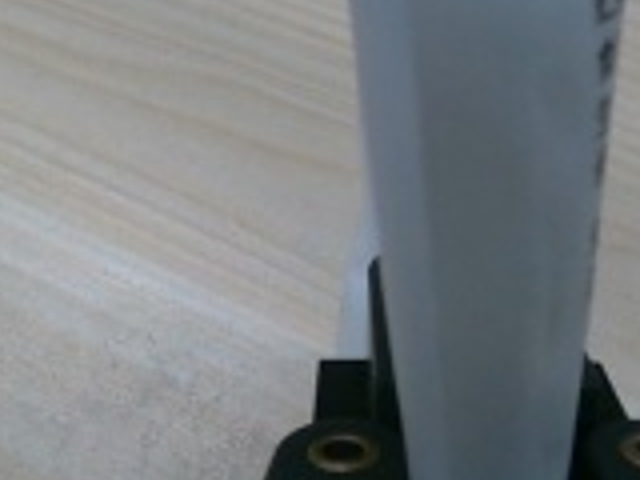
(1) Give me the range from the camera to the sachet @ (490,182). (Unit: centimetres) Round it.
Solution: 5
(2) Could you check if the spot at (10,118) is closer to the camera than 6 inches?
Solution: No
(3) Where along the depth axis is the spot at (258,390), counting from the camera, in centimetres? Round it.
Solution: 16
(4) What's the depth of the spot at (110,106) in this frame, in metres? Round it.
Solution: 0.21
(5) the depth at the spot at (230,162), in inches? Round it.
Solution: 8
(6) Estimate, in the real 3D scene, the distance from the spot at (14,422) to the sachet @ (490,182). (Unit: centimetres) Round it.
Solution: 13
